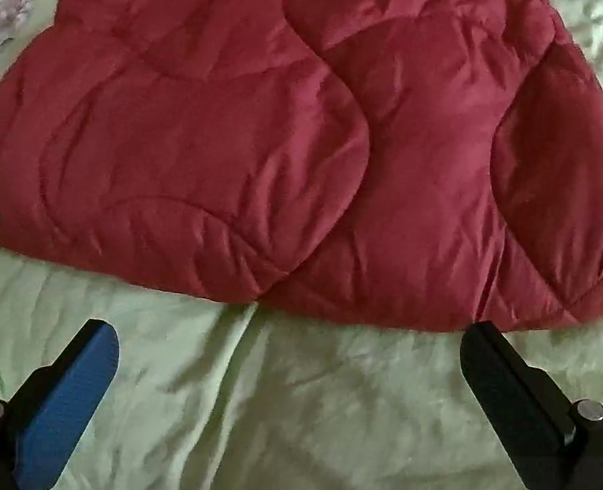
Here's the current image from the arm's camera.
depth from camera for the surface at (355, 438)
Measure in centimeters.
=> It's roughly 19.6 cm from the lens.
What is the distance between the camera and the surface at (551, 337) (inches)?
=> Its depth is about 7.6 in.
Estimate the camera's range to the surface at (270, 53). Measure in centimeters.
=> Roughly 21.7 cm from the viewpoint.
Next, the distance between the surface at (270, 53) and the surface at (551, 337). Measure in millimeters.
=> I get 226 mm.
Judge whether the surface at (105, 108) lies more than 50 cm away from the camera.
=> no
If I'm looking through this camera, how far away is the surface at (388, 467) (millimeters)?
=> It's about 182 mm away.
